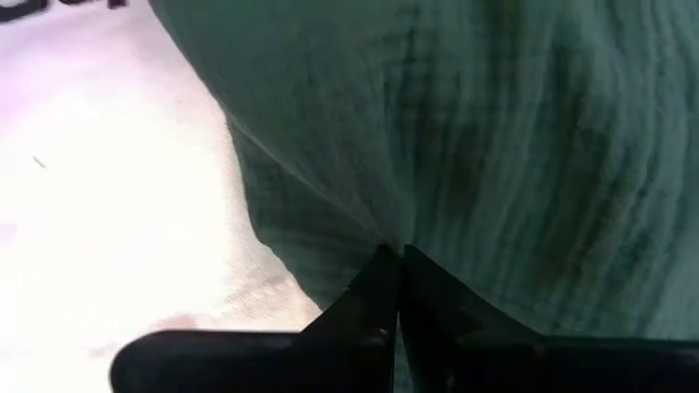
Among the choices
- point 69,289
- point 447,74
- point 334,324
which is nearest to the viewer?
point 334,324

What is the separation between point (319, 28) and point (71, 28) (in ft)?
0.42

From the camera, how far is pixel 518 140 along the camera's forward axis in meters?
0.10

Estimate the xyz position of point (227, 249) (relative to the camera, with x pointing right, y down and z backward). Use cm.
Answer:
(-5.2, 2.1, -14.7)

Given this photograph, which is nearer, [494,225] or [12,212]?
[494,225]

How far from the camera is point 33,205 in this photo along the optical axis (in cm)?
14.3

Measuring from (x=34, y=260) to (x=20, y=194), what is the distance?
1.08 inches

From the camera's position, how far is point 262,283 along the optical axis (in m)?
0.15

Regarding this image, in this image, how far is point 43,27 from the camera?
0.15 meters

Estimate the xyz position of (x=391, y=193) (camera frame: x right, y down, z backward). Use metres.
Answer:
(0.011, -0.002, -0.103)

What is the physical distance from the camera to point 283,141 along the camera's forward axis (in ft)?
0.35

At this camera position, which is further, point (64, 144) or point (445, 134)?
point (64, 144)

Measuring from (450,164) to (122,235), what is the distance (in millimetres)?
132

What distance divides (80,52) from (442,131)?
0.16 metres

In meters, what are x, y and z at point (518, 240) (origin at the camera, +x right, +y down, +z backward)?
(0.051, 0.013, -0.110)

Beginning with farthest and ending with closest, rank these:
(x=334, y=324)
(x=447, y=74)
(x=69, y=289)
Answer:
(x=69, y=289), (x=447, y=74), (x=334, y=324)

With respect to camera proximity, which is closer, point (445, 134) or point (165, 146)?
point (445, 134)

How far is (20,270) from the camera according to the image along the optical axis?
0.14 metres

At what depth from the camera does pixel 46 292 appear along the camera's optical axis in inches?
5.50

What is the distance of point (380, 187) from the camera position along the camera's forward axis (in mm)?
102

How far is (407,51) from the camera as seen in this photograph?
9.1cm

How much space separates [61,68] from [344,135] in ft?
0.45

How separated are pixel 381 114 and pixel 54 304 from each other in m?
0.15
